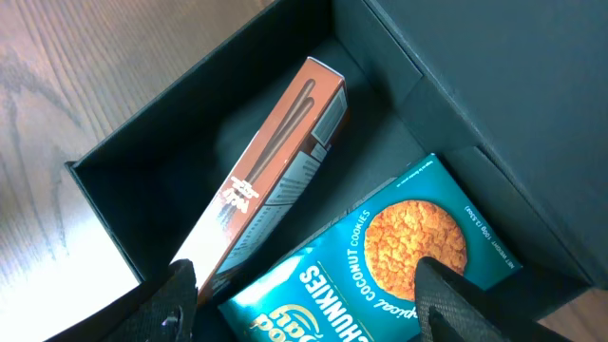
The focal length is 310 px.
jaw alignment to the brown box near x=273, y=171 = left by 15 mm and up by 2 mm
sensor-to-brown box distance = 164 mm
